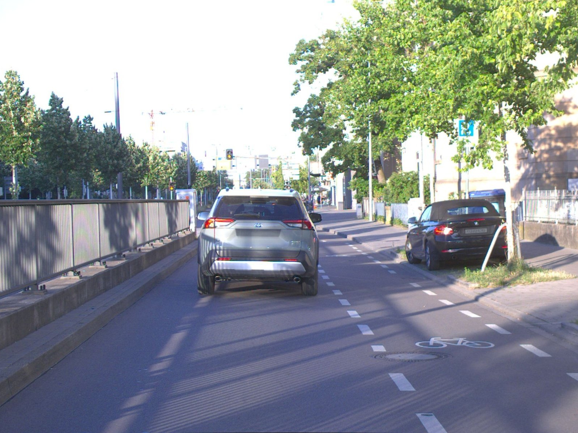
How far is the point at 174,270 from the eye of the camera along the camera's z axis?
901 inches

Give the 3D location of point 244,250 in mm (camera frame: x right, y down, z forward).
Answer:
(-651, 488, 17863)

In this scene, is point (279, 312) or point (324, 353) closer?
point (324, 353)

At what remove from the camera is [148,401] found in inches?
360

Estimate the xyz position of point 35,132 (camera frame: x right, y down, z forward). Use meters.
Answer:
(-9.55, -3.16, 46.66)

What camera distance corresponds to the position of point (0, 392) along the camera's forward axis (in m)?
8.65

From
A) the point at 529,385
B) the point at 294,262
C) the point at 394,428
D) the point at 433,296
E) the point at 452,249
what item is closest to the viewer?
the point at 394,428

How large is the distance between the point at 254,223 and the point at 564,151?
2642cm

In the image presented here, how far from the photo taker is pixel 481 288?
19.9m

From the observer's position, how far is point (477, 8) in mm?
20775

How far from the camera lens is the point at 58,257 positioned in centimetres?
1417

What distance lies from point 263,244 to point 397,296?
2555 millimetres

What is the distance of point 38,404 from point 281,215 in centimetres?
920

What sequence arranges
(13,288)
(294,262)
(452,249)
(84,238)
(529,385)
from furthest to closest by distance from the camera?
1. (452,249)
2. (294,262)
3. (84,238)
4. (13,288)
5. (529,385)

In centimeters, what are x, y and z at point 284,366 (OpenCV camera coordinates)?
(-4, 134, 1114)

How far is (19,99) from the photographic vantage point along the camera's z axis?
46747 mm

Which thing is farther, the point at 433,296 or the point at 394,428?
the point at 433,296

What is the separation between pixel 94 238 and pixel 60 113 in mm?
41327

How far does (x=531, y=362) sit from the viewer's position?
1133 centimetres

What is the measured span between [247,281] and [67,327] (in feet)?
18.5

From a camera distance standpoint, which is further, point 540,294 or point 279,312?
point 540,294

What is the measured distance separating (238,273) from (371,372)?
23.3ft

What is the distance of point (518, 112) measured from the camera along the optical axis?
22.5m
